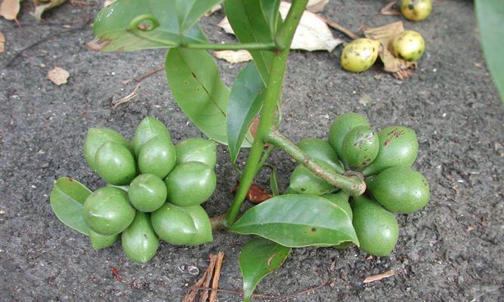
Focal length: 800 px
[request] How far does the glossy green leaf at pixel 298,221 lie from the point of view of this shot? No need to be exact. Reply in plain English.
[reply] Seen from the camera, the glossy green leaf at pixel 298,221 lies at a depth of 42 centimetres.
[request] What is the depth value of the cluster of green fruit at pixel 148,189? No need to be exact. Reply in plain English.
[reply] The distance from the camera to the cluster of green fruit at pixel 148,189 comes out to 41 centimetres.
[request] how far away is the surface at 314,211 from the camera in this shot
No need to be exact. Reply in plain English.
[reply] From the viewpoint of this photo, the surface at 314,211 is 42 centimetres away.
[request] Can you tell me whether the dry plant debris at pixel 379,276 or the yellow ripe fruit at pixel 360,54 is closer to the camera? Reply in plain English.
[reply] Looking at the dry plant debris at pixel 379,276 and the yellow ripe fruit at pixel 360,54, what sits nearer the lens is the dry plant debris.
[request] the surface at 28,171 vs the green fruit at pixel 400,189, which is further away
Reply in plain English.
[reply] Seen from the camera, of the surface at 28,171 and the green fruit at pixel 400,189 the further one is the surface at 28,171.
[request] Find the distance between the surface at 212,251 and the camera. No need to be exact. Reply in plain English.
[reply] Measured from the camera, the surface at 212,251 is 48 centimetres away.
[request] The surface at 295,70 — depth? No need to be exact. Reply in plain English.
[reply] The camera is separated from the surface at 295,70 by 63 centimetres.
